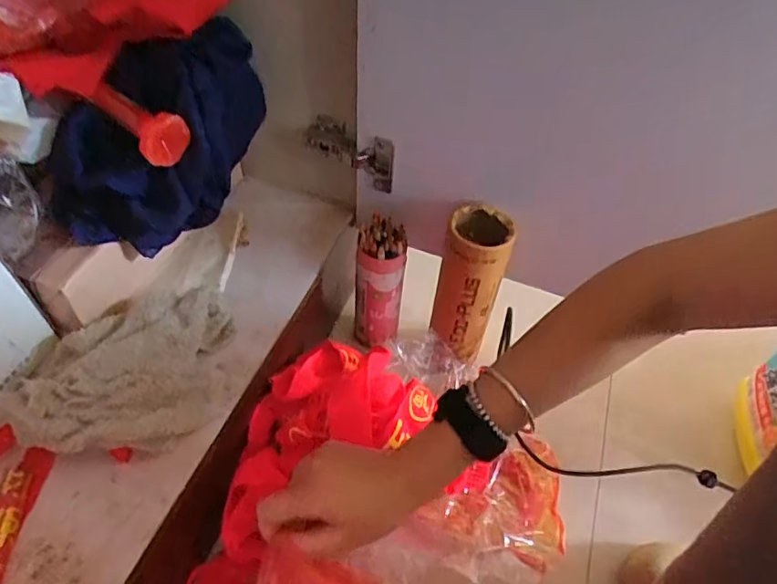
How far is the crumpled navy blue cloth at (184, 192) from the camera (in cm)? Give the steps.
Endpoints: (151, 39), (151, 257)
True size ≈ 19.2 cm
Size in the image = 257 − 39 = 218 px
Focal length ≈ 550 px
Distance = focal length × true size ÷ size in the image = 550 × 19.2 ÷ 218 = 48.4 cm
